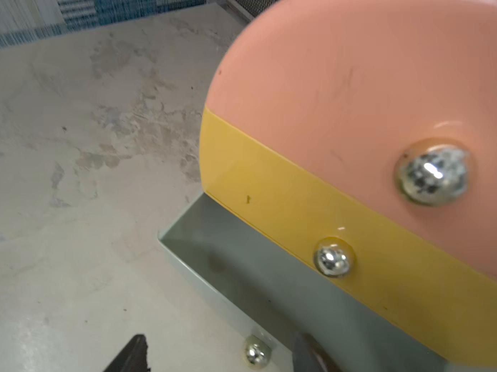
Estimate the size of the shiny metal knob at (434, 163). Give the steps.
Actual size: about 2.2 cm
Endpoints: (434, 138), (434, 206)
Size in the image = 206 - 138 = 68 px
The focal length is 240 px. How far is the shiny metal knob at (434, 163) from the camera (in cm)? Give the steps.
Distance from the camera = focal length * actual size / size in the image = 240 * 2.2 / 68 = 7.8 cm
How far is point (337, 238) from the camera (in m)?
0.123
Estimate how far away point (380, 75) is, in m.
0.080
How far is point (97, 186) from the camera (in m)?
0.324
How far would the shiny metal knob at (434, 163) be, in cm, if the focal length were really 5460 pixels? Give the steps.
Distance from the camera = focal length * actual size / size in the image = 5460 * 2.2 / 68 = 176.6 cm
